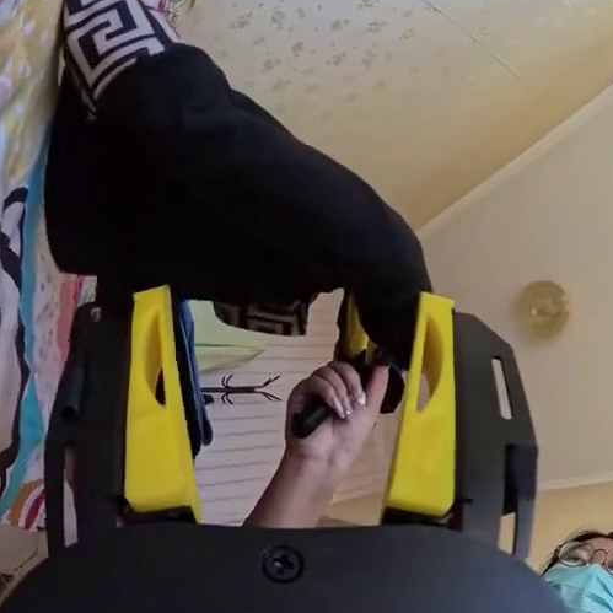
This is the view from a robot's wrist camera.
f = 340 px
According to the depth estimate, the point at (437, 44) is 1.29 m from the camera.
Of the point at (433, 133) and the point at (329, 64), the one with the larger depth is the point at (433, 133).
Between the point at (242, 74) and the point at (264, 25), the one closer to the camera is the point at (264, 25).
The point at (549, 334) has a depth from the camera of 1.88 m.
